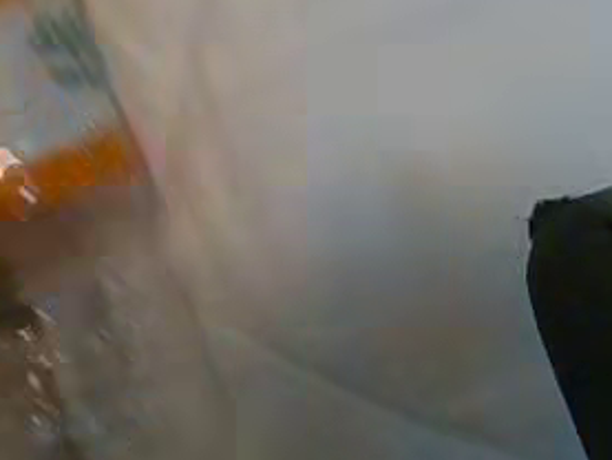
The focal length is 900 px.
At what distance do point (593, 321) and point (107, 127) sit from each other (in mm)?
75

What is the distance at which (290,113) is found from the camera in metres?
0.149

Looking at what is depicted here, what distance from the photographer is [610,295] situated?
89 millimetres

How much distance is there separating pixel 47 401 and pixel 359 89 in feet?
0.231

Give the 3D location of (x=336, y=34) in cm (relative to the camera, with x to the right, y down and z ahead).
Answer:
(0.5, -3.2, 14.6)

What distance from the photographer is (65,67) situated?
0.129 meters

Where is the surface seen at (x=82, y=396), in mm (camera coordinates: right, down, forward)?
(-36, 27, 143)

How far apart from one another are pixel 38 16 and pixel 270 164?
45 mm

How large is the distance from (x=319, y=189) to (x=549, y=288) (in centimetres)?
5.4

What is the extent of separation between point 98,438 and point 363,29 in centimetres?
7.8

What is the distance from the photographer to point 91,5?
0.491 ft

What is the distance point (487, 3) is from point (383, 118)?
23 millimetres

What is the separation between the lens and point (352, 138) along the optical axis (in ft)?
0.484

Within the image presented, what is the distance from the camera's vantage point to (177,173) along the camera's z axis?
5.92 inches

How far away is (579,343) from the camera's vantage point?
0.094 metres

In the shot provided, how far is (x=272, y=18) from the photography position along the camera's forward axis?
14.7 cm

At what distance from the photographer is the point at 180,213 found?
15.1 centimetres

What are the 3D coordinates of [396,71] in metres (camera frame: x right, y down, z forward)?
(0.014, -0.025, 0.145)
